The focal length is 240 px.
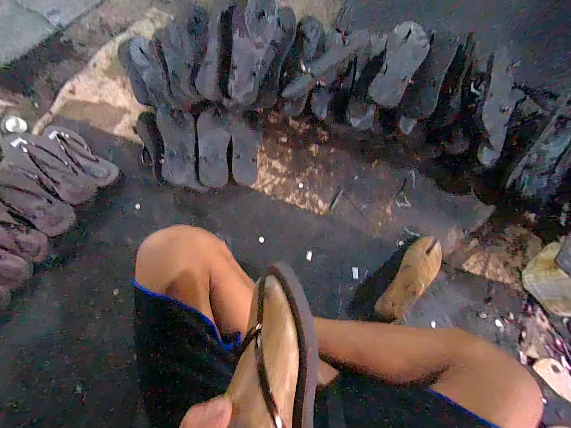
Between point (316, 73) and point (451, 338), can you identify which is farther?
point (316, 73)

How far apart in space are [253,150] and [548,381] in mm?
856

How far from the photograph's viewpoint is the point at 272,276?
0.237 m

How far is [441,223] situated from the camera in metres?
0.613

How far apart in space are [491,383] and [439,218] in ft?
1.186

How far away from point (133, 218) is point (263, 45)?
20.57 inches

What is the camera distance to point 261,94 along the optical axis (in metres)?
0.644

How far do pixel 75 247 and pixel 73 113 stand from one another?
43.2cm

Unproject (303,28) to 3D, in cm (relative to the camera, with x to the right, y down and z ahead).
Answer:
(4.4, -44.6, 58.3)

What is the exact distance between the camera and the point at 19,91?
0.717 meters

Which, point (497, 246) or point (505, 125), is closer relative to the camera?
point (505, 125)

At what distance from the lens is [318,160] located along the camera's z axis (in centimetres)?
68.2

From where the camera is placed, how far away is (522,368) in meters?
0.511

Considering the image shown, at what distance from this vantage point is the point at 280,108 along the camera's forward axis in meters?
0.674

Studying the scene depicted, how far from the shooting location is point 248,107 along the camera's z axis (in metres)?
0.649

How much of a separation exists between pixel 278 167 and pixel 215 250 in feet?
1.153

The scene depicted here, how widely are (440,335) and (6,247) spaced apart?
1011mm

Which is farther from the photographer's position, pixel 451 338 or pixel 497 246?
pixel 497 246

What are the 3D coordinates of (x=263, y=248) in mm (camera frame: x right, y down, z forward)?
(-54, 83, 580)

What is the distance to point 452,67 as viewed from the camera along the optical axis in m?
0.544

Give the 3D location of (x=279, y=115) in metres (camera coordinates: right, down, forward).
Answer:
(-0.018, -0.277, 0.682)
